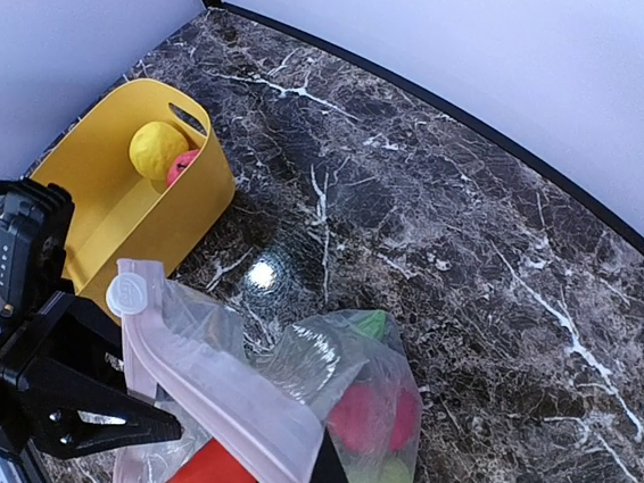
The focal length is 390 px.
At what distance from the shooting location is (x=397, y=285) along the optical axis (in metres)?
0.391

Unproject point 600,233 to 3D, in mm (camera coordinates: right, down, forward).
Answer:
(319, -7, 370)

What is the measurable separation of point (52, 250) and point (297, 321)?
0.277 meters

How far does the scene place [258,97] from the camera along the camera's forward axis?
0.529 m

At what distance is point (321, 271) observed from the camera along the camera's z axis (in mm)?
411

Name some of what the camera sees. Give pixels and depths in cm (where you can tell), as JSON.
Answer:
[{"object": "red apple", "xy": [183, 165]}, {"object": "zipper", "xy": [233, 407]}, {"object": "yellow lemon", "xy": [158, 146], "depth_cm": 43.6}]

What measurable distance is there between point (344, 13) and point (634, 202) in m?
0.458

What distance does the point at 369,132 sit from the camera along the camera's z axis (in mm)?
471

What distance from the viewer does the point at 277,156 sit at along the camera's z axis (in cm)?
47.9

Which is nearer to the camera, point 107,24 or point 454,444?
point 454,444

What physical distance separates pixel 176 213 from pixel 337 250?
17.2 cm

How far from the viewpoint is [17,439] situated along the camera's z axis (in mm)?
135

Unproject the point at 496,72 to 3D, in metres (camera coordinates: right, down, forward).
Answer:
(0.203, -0.192, 0.389)

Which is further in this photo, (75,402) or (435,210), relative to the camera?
(435,210)

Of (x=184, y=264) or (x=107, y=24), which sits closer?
(x=184, y=264)

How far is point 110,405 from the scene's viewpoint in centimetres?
15.3

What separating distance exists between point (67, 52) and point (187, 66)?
0.797ft

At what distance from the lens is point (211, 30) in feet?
2.064
